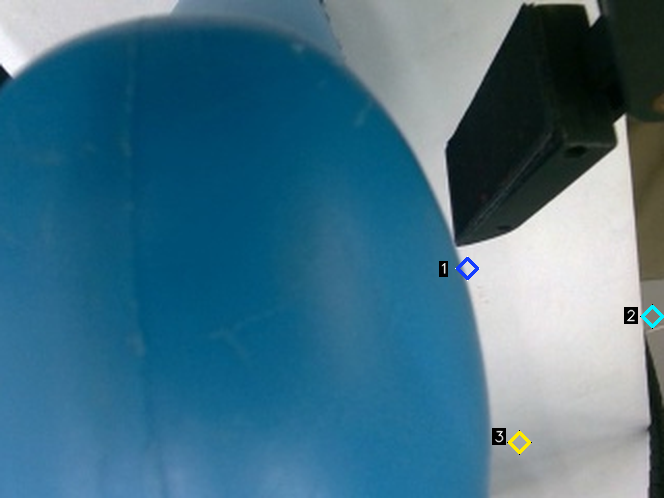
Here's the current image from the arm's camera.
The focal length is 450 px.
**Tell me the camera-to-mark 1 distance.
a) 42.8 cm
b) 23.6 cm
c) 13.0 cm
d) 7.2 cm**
b

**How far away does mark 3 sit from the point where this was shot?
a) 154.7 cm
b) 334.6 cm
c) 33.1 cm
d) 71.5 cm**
c

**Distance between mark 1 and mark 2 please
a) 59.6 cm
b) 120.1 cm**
b

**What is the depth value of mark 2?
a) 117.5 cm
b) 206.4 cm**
a

